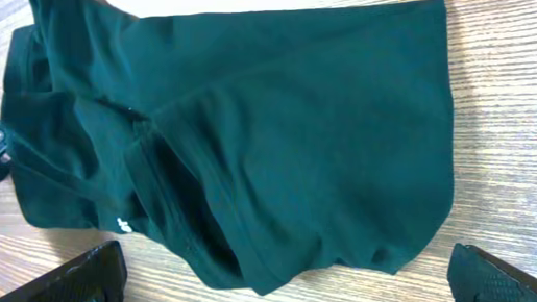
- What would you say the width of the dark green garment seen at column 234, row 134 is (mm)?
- 193 mm
